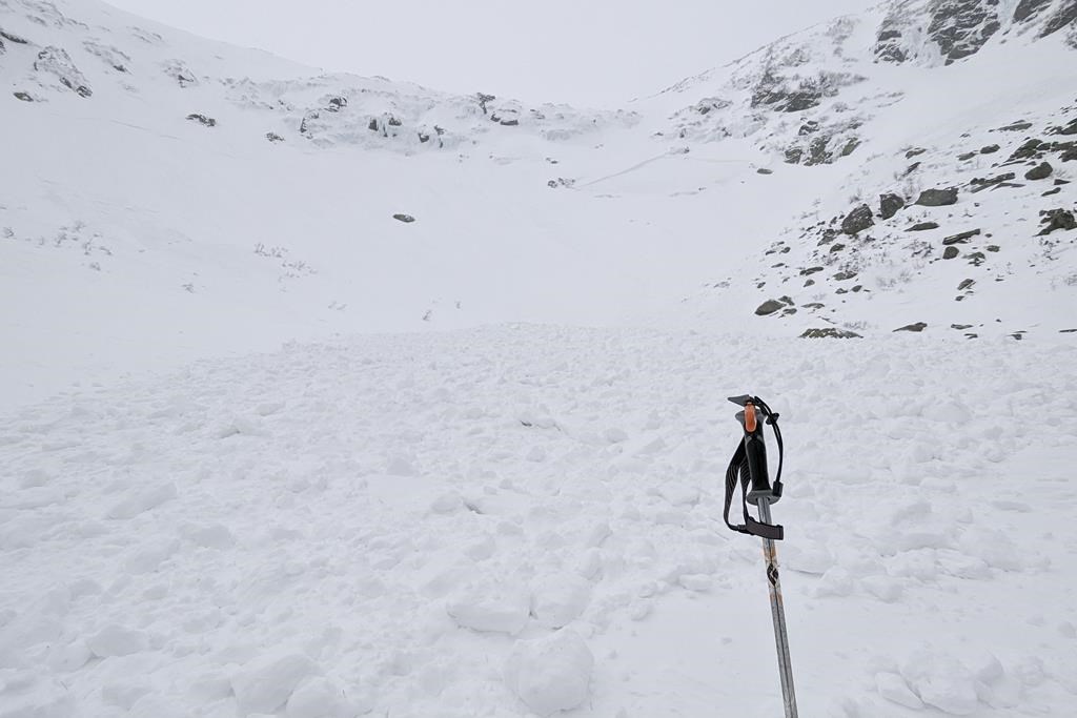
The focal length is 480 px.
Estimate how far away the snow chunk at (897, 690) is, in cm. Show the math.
Endpoints: (878, 673), (915, 709)
Real span ~ 24.1 cm
Apparent span = sqrt((915 - 878)**2 + (709 - 673)**2) = 52 px
Depth = focal length * real span / apparent span = 480 * 24.1 / 52 = 222.5 cm
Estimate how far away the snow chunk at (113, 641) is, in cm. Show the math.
Endpoints: (86, 644), (147, 635)
Real span ~ 32.2 cm
Apparent span = sqrt((147 - 86)**2 + (644 - 635)**2) = 62 px
Depth = focal length * real span / apparent span = 480 * 32.2 / 62 = 249.3 cm
